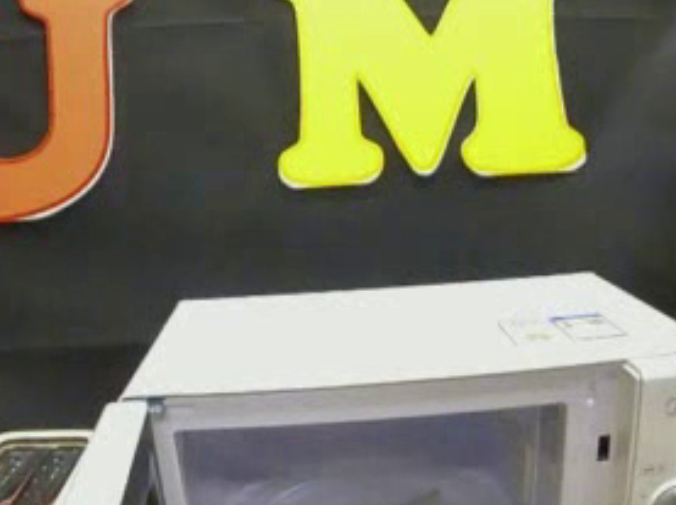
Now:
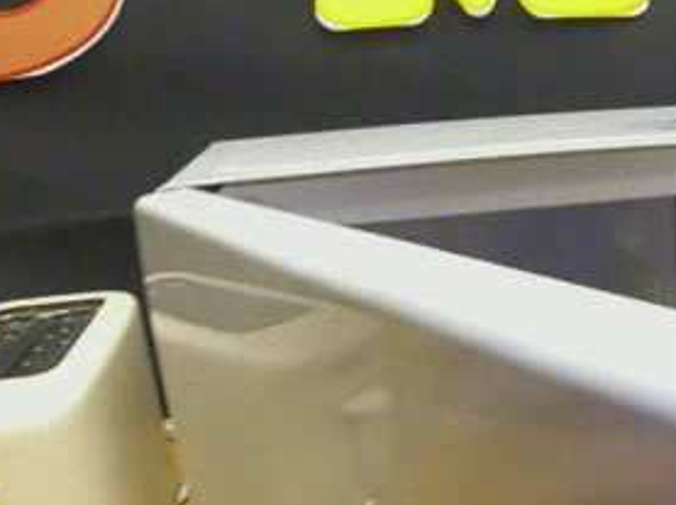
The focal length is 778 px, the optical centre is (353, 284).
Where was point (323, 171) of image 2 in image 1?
[244, 389]
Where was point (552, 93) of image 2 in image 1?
[487, 252]
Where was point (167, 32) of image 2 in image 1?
[149, 184]
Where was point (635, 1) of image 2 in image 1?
[573, 157]
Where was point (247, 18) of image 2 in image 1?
[220, 173]
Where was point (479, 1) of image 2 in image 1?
[426, 161]
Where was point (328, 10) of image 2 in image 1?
[289, 170]
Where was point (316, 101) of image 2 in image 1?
[279, 251]
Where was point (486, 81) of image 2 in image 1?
[430, 237]
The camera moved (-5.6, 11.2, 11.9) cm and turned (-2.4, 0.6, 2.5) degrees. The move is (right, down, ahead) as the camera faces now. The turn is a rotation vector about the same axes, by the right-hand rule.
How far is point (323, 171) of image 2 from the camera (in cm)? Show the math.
Same point in image 1: (244, 389)
Lens distortion: too large to triangulate
Estimated depth ≈ 33.0 cm
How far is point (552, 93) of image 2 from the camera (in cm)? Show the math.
Same point in image 1: (487, 252)
Lens distortion: too large to triangulate
Estimated depth ≈ 70.3 cm
